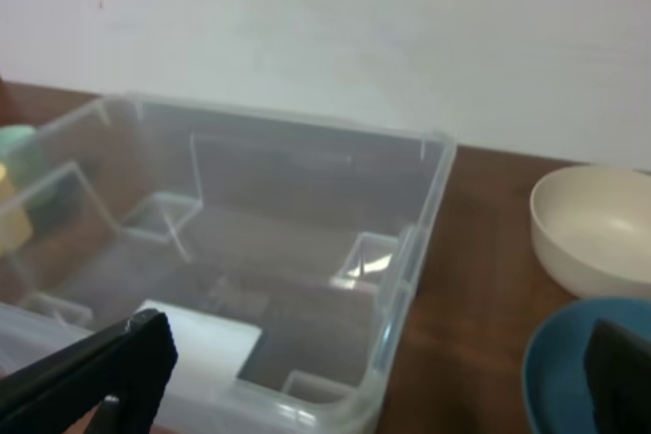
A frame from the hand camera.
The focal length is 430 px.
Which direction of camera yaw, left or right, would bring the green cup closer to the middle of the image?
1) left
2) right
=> 1
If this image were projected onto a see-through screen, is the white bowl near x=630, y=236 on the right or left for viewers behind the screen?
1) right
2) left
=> 2
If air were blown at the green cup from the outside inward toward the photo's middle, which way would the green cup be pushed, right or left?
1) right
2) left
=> 1
